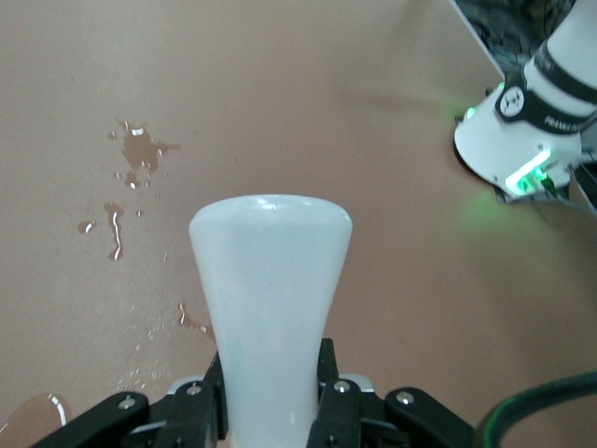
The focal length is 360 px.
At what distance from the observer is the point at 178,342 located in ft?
1.154

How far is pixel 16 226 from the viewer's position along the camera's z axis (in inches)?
14.43

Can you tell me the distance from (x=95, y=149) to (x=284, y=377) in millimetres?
424

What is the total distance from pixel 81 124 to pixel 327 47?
0.447 meters

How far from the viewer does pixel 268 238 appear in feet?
0.409

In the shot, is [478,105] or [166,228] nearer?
[166,228]

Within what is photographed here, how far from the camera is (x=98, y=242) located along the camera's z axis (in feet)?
1.247

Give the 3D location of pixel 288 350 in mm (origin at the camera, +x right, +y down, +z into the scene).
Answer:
(-4, 42, 121)

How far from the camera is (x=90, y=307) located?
34.7cm

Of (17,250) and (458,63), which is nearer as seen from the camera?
(17,250)

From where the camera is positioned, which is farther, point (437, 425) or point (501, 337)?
point (501, 337)

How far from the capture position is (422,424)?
0.096 m

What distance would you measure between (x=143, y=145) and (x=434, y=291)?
415mm

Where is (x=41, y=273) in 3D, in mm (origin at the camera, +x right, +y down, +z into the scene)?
(-254, 47, 350)

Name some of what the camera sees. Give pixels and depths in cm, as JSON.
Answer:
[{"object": "bottle", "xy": [270, 300], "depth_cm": 12.2}]

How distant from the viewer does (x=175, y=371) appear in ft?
1.111

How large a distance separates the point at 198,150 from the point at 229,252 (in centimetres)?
38.1

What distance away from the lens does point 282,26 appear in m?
0.668
